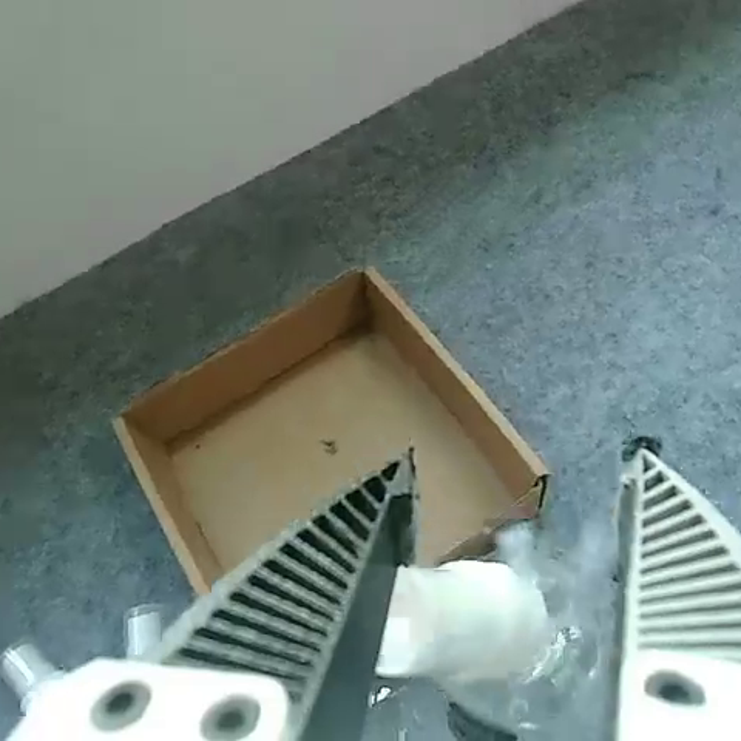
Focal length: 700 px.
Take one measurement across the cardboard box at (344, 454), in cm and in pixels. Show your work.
Actual span ≈ 15.2 cm
Edge pixels: (177, 554), (471, 379)
Span in pixels = √((471 - 177)² + (554 - 379)²) = 342 px
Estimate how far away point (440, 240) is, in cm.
43.6
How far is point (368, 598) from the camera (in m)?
0.106
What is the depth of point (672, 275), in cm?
40.4
